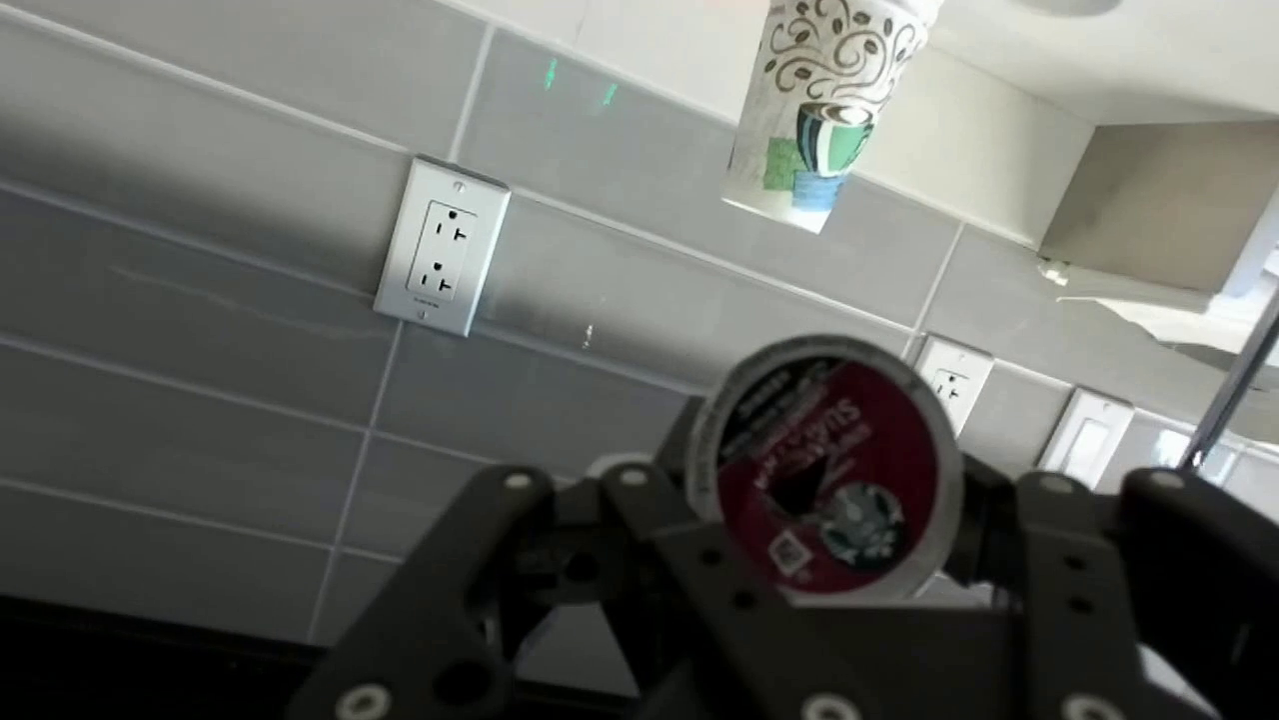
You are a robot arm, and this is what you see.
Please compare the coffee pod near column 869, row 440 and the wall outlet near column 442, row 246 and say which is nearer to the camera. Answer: coffee pod
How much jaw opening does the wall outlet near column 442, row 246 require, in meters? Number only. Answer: 0.069
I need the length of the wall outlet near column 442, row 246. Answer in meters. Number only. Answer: 0.116
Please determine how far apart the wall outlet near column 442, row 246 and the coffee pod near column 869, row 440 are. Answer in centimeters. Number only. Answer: 44.4
